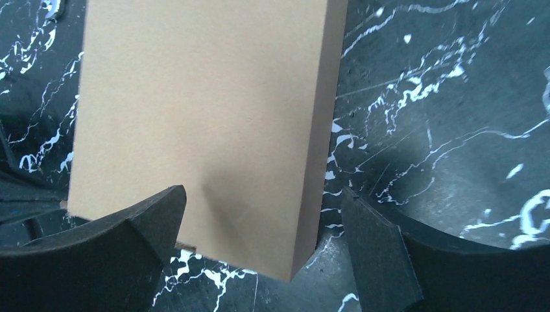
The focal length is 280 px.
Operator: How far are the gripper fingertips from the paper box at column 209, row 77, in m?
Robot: 0.075 m
